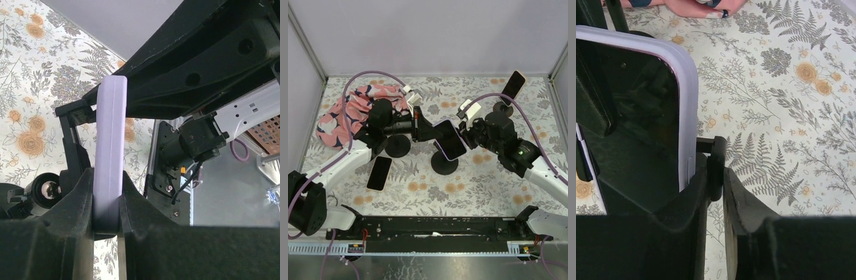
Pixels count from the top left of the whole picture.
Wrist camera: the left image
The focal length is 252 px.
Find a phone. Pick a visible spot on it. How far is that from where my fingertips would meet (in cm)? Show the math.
Where the fingertips would meet: at (107, 174), depth: about 14.9 cm
Phone: at (109, 135), depth: about 10.6 cm
Ahead = object depth - fingertip depth = 10.6 - 14.9 = -4.3 cm
Right of the fingertips: about 0.2 cm
Down from the fingertips: about -2.2 cm
Straight-line distance = sqrt(ahead^2 + right^2 + down^2) = sqrt((-4.3)^2 + 0.2^2 + (-2.2)^2) = 4.8 cm
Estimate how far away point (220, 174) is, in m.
0.685
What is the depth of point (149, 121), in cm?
62.1
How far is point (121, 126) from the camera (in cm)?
10.7
